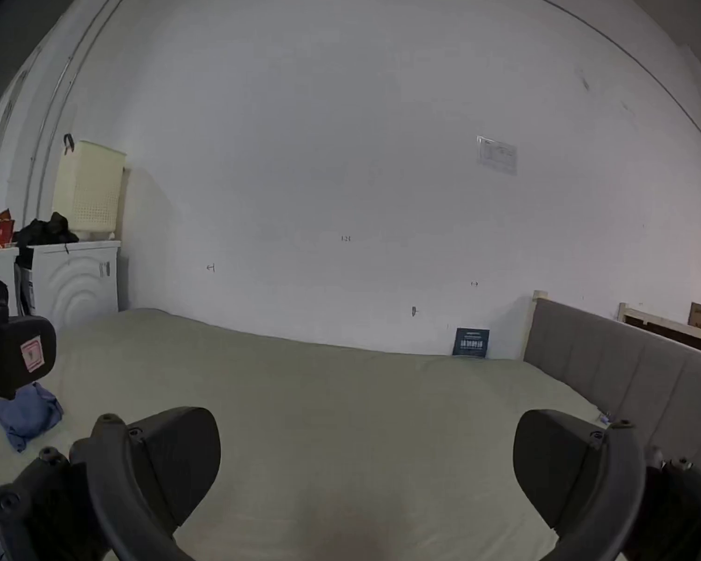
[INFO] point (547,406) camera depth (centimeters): 60.5
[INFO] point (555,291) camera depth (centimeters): 110.9
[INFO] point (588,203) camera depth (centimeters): 104.3
